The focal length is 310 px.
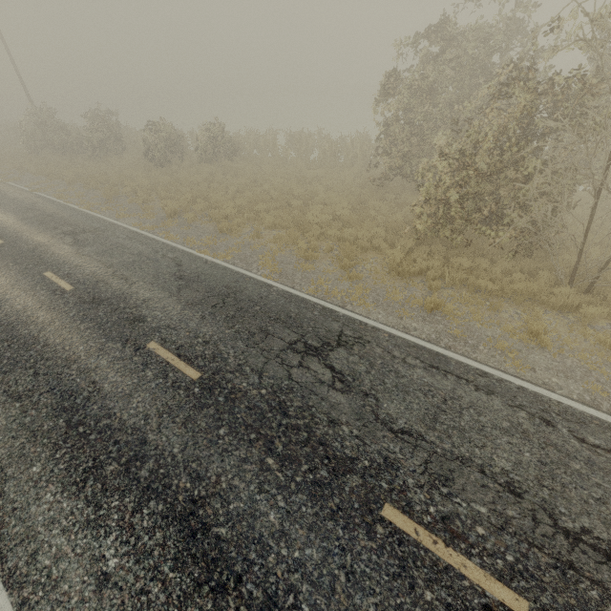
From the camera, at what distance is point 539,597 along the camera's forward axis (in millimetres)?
3551

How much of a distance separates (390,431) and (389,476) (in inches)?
29.5

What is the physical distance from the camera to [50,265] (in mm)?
10242

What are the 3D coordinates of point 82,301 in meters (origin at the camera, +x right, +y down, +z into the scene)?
(-6.25, -0.12, 8.56)

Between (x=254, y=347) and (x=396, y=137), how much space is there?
11.6m

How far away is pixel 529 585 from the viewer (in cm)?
363

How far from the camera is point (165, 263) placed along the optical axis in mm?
10188

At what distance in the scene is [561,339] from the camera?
7148mm

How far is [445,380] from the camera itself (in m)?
6.09

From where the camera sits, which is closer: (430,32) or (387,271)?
(387,271)

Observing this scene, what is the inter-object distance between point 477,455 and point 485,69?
13.6 m

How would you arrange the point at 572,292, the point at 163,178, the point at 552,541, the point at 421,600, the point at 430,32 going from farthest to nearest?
the point at 163,178 → the point at 430,32 → the point at 572,292 → the point at 552,541 → the point at 421,600

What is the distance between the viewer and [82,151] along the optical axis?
84.0 ft

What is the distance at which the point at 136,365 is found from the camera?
6613mm

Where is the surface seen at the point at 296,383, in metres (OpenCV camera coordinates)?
(-0.18, 1.55, 6.09)

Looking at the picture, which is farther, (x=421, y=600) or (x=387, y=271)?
(x=387, y=271)

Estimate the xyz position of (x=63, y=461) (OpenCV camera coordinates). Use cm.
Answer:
(-402, 259, 507)

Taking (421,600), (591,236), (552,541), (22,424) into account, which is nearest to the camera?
(421,600)

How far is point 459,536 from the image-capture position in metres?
4.04

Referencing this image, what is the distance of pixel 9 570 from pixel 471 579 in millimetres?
5912

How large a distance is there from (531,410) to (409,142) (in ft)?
38.9

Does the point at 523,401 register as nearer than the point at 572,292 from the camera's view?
Yes

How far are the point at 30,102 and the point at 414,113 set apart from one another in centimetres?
3062
